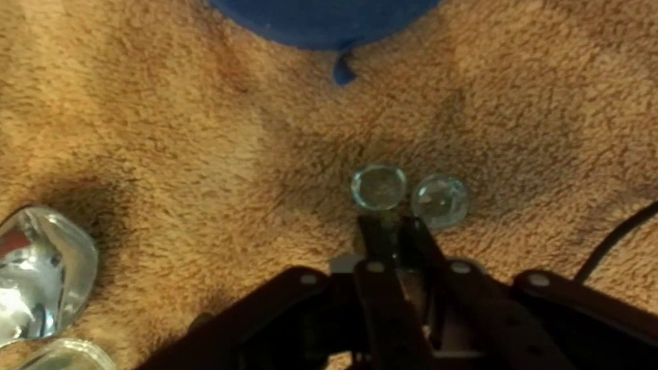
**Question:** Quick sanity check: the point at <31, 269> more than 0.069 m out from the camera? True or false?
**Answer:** True.

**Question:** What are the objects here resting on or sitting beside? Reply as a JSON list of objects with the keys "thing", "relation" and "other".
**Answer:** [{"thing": "clear round glass-like piece", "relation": "next to", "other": "another clear round glass-like piece"}, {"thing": "two clear round glass-like pieces", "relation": "on", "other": "tan fuzzy cloth"}, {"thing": "blue rounded object", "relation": "on", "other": "tan fuzzy cloth"}, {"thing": "shiny silvery object", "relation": "on", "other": "tan fuzzy cloth"}]

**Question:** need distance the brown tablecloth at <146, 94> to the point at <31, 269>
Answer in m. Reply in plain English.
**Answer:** distance from the brown tablecloth at <146, 94> to the point at <31, 269> is roughly 0.068 m

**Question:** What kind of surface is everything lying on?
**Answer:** Everything is lying on a fuzzy tan cloth that looks like a towel.

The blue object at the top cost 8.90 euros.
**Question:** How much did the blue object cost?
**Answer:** The blue object cost 8.90 euros.

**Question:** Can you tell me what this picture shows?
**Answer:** A black gripper reaches toward two small clear round pieces on a tan fuzzy cloth, with a blue rounded object at the top and a shiny silvery object at the left.

